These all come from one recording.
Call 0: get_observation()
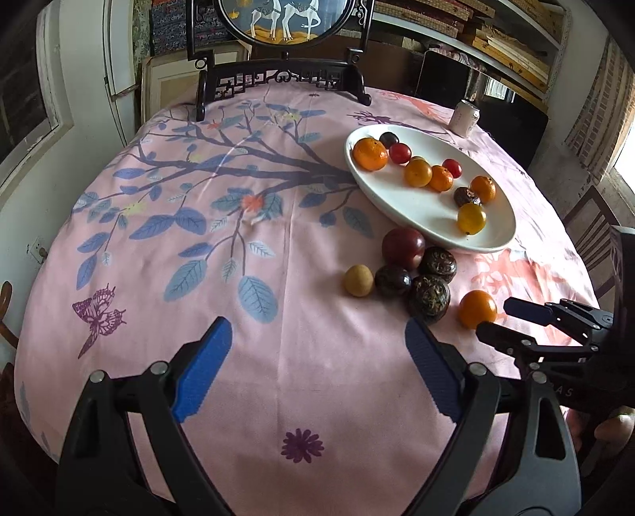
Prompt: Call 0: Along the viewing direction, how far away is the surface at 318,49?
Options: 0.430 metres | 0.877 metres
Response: 0.877 metres

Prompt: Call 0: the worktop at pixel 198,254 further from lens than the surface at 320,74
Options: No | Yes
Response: No

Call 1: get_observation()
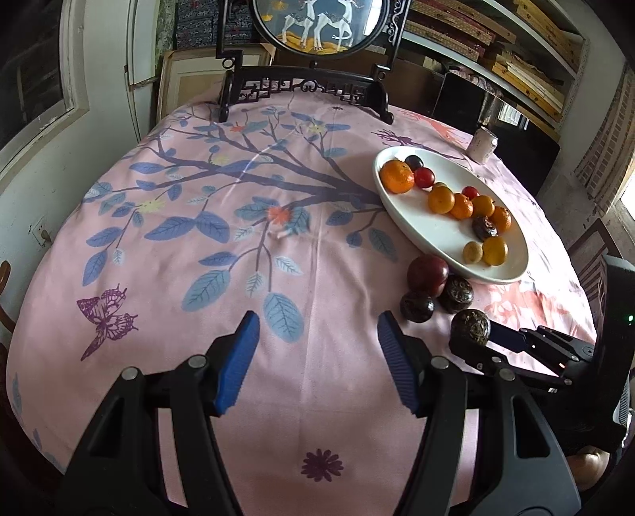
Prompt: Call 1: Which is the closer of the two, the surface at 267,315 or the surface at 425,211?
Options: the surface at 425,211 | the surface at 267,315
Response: the surface at 267,315

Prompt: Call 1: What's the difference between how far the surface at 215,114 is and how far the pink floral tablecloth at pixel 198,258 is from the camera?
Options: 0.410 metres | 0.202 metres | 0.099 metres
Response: 0.202 metres

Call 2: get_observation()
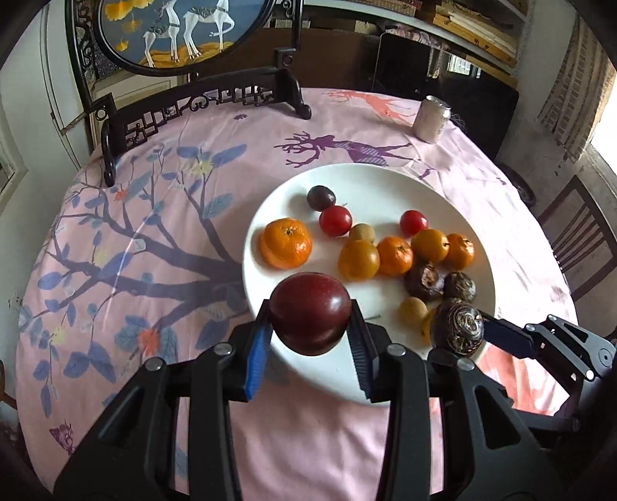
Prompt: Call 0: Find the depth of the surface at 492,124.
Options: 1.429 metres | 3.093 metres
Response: 1.429 metres

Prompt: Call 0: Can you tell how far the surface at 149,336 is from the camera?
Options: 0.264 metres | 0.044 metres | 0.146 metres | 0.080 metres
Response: 0.146 metres

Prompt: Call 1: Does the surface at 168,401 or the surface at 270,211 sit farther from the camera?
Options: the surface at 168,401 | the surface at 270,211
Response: the surface at 270,211

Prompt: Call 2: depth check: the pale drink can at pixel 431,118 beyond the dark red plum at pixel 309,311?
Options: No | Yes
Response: Yes

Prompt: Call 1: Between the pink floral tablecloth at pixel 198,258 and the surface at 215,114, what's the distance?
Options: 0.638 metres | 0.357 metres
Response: 0.357 metres

